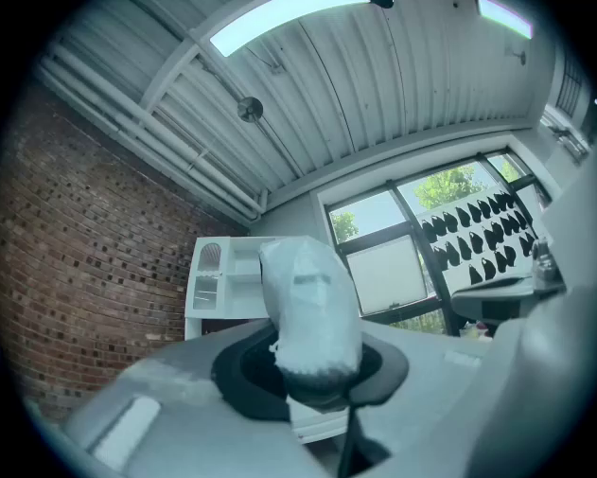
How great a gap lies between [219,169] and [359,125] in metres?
1.727

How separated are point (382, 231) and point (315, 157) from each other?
1177 mm

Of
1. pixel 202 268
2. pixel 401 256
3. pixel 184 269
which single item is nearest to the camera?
pixel 202 268

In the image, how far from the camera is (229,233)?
68.61 inches

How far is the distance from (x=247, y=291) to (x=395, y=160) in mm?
2123

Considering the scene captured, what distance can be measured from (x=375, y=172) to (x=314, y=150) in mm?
767

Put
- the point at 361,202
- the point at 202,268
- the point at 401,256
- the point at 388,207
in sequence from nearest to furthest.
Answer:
the point at 202,268
the point at 401,256
the point at 388,207
the point at 361,202

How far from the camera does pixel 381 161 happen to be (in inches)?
57.48

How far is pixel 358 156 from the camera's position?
150.9cm

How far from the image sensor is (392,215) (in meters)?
1.539

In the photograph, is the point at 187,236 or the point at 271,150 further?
the point at 271,150

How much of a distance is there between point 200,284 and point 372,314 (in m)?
1.511

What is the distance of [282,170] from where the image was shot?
1.758m

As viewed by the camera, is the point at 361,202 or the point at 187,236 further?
the point at 361,202

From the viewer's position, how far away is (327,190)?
1.710 metres

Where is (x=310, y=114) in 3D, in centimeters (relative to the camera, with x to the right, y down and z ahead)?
(11.7, -125.8, 116.9)

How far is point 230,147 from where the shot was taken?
52.98 inches

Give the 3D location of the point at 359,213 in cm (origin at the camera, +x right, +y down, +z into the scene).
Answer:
(79.6, -33.4, 175.2)

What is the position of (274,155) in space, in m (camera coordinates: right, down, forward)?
(-0.284, -0.993, 1.557)

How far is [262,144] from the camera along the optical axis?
1405 millimetres

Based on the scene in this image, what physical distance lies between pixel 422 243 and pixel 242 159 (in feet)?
7.099

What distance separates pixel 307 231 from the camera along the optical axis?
62.87 inches

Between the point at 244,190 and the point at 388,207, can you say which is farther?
the point at 244,190
